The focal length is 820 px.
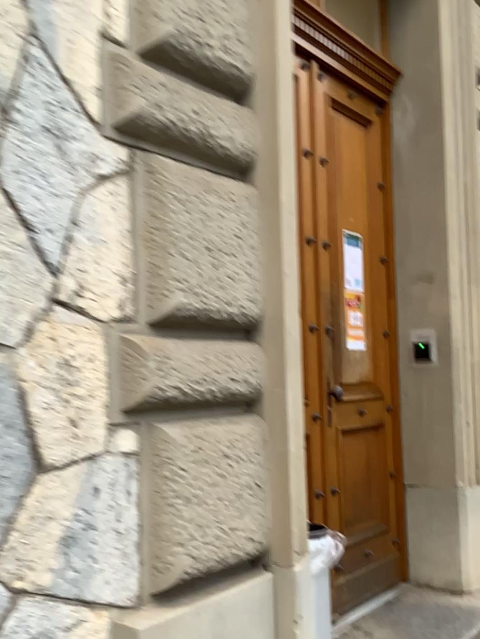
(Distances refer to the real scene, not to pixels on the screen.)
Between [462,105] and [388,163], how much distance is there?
0.49 metres

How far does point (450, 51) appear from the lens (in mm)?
4489

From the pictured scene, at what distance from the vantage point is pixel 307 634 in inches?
112

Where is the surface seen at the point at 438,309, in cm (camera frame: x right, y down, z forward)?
(105, -5, 442)

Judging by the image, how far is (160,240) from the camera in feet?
7.71

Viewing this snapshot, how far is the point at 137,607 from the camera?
219 cm

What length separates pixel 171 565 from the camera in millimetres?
2286

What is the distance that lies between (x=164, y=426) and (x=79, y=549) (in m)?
0.43

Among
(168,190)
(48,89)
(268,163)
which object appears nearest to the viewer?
(48,89)

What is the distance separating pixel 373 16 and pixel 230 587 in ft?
11.1

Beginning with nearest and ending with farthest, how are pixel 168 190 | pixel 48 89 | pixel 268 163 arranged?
pixel 48 89
pixel 168 190
pixel 268 163

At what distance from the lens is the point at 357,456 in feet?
14.0

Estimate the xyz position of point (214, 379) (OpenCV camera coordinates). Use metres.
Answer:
(-0.08, 0.18, 2.48)

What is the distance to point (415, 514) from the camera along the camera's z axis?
4.37 metres

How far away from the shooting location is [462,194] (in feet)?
14.9

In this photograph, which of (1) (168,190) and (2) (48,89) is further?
(1) (168,190)

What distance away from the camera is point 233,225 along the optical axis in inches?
102

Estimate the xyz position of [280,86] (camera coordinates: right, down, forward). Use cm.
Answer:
(14, -81, 286)

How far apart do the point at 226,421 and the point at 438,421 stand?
2158 mm

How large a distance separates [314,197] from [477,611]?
2.18 metres

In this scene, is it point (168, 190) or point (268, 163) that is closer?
point (168, 190)

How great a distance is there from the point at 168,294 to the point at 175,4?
889mm
